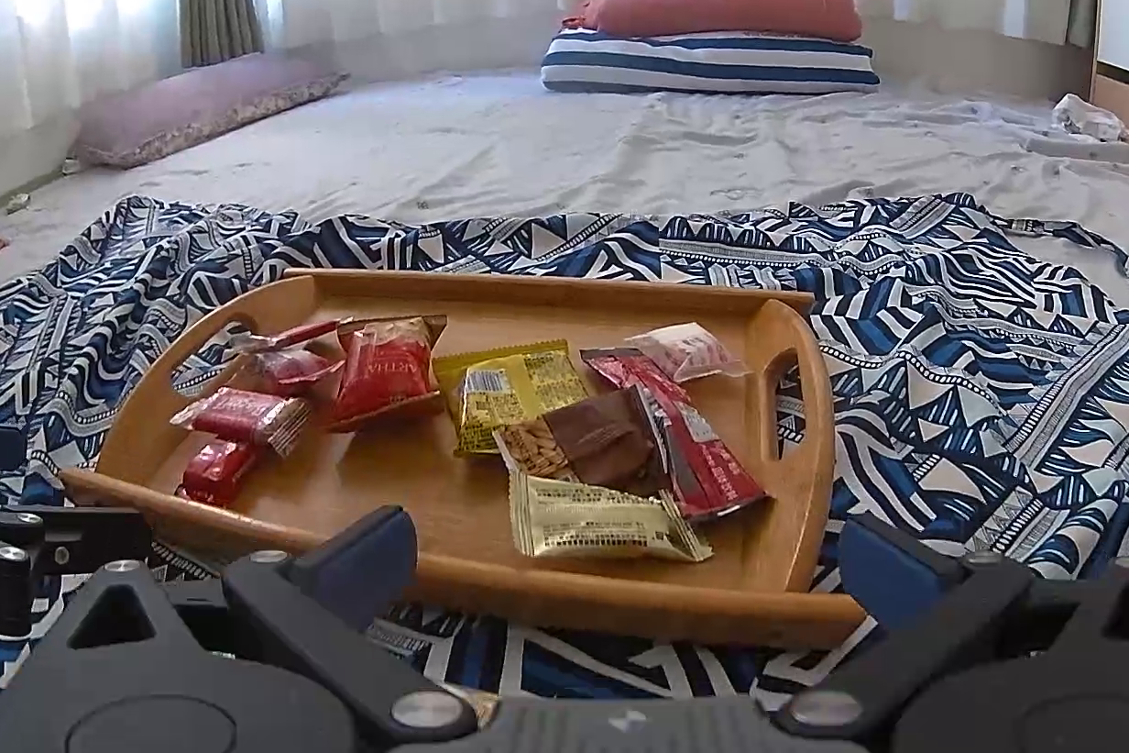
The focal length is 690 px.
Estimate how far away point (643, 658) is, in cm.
22.4
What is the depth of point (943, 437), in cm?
31.0
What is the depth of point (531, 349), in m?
0.369
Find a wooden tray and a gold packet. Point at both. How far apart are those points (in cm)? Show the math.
Wooden tray: pixel (747, 594), depth ≈ 21.8 cm
Gold packet: pixel (553, 515), depth ≈ 25.1 cm
Offset in the image plane ≈ 7.1 cm
Depth offset = 25.1 - 21.8 = 3.3 cm
Distance = √(offset in the image plane² + depth offset²) = √(7.1² + 3.3²) = 7.8 cm
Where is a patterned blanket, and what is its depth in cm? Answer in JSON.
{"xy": [1012, 412], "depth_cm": 33.1}
